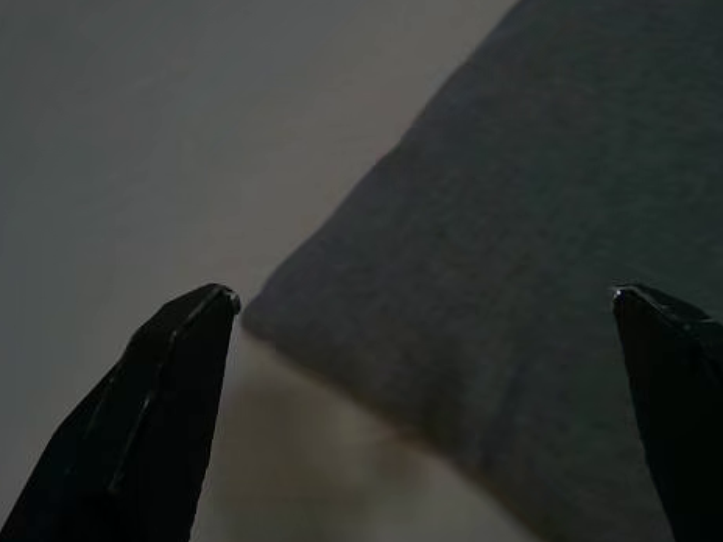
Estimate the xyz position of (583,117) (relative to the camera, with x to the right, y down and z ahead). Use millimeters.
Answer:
(87, -60, 246)

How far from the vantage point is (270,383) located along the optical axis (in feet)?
1.21

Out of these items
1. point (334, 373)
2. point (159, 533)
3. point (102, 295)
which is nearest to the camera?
point (159, 533)

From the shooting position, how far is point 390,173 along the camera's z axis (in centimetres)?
28.3

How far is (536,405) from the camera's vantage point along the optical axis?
0.719 feet

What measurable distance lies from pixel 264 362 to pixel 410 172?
0.16 meters

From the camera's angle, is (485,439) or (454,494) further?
(454,494)

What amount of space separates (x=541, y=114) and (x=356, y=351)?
12.5 cm

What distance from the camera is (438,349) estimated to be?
0.25m

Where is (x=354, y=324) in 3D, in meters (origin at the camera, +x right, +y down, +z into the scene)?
(-0.003, 0.023, 0.278)

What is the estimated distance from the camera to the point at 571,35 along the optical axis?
0.27 meters

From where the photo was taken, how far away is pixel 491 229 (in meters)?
0.24

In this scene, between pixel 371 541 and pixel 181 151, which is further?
pixel 181 151

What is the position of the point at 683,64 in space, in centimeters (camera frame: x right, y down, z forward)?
(12.4, -8.0, 24.0)

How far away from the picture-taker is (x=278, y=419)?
0.36 meters

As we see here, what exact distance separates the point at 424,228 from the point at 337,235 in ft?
0.15

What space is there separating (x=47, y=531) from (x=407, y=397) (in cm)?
20.6

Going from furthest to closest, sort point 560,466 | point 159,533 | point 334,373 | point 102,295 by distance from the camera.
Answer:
point 102,295
point 334,373
point 560,466
point 159,533

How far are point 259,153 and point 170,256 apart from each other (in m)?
0.09

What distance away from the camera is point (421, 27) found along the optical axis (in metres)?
0.46

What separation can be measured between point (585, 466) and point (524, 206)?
94 mm

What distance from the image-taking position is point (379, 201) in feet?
0.92
